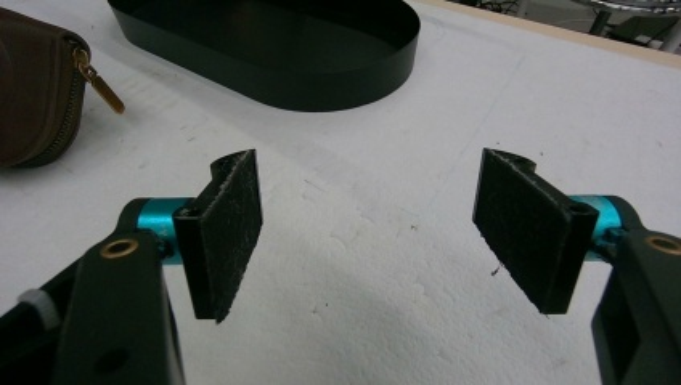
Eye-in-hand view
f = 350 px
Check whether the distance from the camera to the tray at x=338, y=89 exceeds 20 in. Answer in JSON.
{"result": false}

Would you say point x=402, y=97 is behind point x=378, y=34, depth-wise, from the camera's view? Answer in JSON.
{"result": false}

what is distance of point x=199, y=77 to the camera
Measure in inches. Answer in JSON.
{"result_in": 10.6}

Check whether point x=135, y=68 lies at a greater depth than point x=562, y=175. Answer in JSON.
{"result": true}

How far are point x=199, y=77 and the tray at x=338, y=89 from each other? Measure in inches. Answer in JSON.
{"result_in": 4.6}

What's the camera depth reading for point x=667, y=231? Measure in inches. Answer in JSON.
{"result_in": 6.8}

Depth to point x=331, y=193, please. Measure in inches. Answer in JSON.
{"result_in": 7.5}

